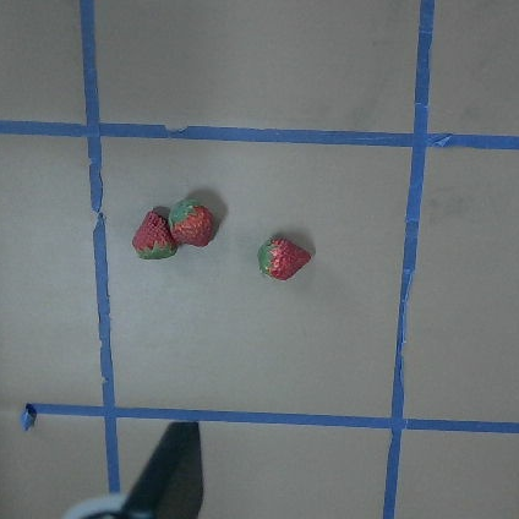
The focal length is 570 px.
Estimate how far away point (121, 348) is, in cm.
46.4
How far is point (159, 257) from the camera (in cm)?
42.3
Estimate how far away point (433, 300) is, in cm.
44.9
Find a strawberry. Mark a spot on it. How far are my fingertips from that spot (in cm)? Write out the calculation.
Where the fingertips would meet: at (370, 432), depth ≈ 16.0 cm
Strawberry: at (280, 258), depth ≈ 41.6 cm
Forward = object depth - fingertip depth = 41.6 - 16.0 = 25.6 cm
Right of the fingertips ≈ -4.6 cm
Down from the fingertips ≈ -3.5 cm
Straight-line distance = √(forward² + right² + down²) = √(25.6² + (-4.6)² + (-3.5)²) = 26.2 cm
